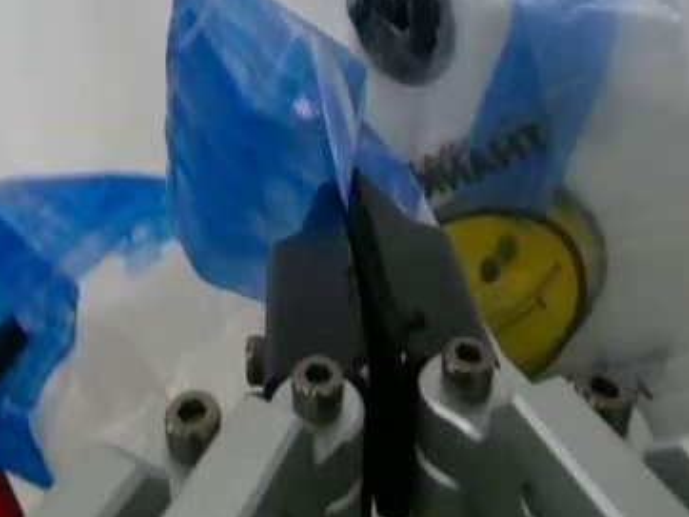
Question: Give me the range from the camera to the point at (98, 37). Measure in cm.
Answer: 55.4 centimeters

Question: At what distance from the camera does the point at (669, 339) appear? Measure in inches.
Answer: 17.7 inches

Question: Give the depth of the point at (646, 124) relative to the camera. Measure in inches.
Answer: 16.0 inches

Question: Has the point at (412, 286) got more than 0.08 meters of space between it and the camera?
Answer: Yes

